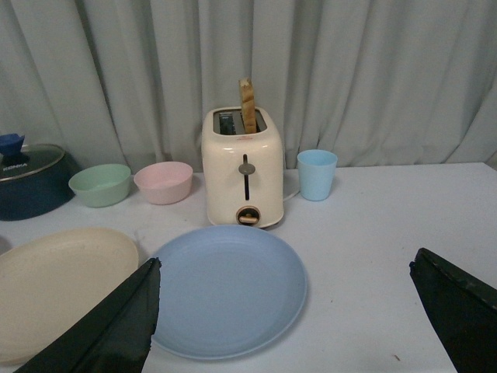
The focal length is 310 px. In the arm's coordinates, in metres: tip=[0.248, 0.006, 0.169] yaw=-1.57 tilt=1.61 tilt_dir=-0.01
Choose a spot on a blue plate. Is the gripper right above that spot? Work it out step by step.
Blue plate: at (226, 287)
Where the gripper would land: below the picture
Offset right in the picture ≈ -0.047 m
Offset up in the picture ≈ 0.238 m
Picture right, in the arm's axes = (cos(yaw), sin(yaw)) = (cos(-1.57), sin(-1.57)) = (0.001, -1.000)
Picture up, in the arm's axes = (-sin(yaw), cos(yaw)) = (1.000, 0.001)
Move = offset right × picture right + offset up × picture up = -0.047 × (0.001, -1.000) + 0.238 × (1.000, 0.001) = (0.238, 0.047) m
Target = tip + move = (0.248, 0.006) + (0.238, 0.047) = (0.486, 0.053) m
Length of the move = √(0.238² + 0.047²) = 0.243 m
Lined up (within 0.02 m)? 0.243 ≥ 0.02, so no
